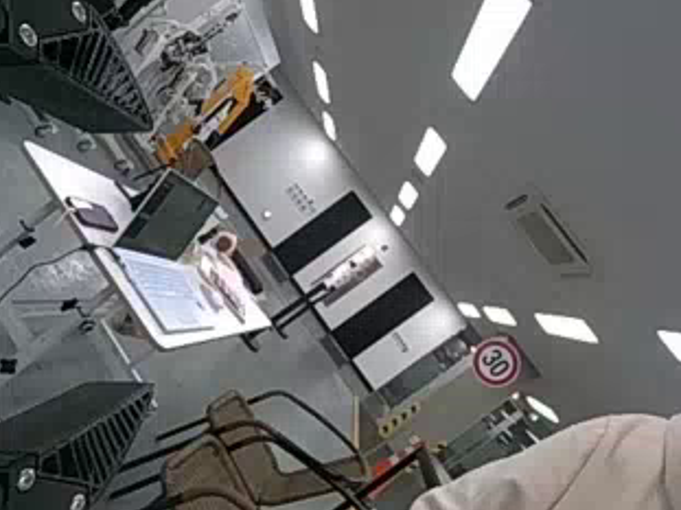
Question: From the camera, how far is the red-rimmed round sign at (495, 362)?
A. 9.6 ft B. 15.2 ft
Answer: B

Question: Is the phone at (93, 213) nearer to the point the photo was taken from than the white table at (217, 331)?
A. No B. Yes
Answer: B

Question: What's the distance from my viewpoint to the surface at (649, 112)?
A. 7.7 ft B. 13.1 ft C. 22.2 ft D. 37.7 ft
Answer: A

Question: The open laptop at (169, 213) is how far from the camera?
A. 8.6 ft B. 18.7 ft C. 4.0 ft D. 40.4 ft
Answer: C

